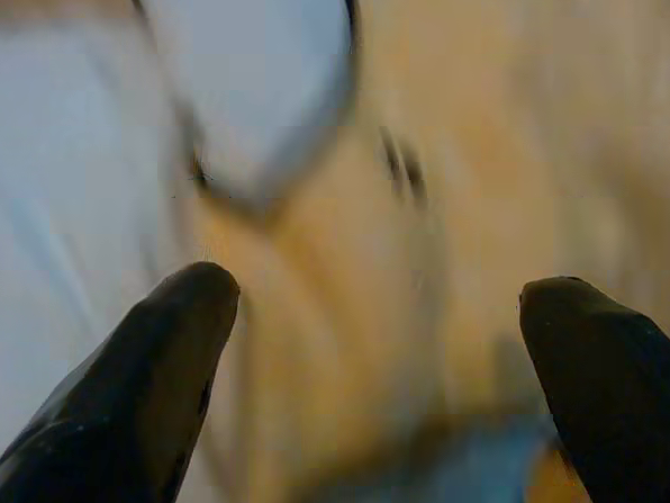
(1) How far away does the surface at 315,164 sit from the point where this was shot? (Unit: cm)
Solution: 14.5 centimeters
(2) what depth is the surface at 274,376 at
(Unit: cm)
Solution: 12.7 centimeters
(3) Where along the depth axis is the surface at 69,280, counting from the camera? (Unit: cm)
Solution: 13.3 centimeters
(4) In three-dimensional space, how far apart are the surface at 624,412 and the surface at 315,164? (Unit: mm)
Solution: 106 millimeters
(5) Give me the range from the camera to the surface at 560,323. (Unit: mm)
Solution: 86 millimeters
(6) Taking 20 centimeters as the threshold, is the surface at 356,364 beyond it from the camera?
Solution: nope
